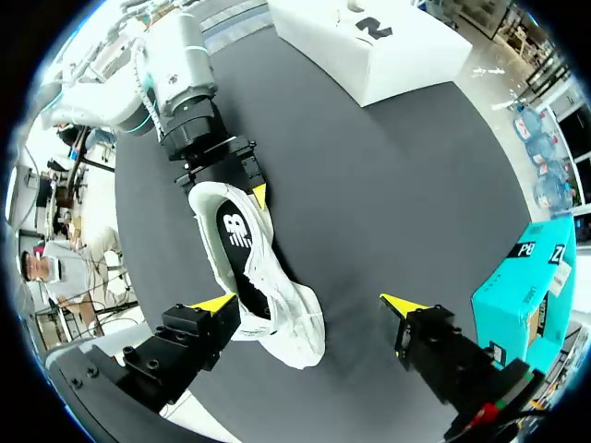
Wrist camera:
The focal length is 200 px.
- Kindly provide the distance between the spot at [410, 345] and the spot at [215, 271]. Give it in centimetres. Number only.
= 21.2
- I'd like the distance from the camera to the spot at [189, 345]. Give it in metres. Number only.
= 0.054
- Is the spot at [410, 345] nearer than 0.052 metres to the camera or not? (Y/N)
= N
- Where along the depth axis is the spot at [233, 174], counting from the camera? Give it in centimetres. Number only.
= 31.3
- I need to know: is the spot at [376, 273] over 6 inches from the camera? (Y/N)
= Y
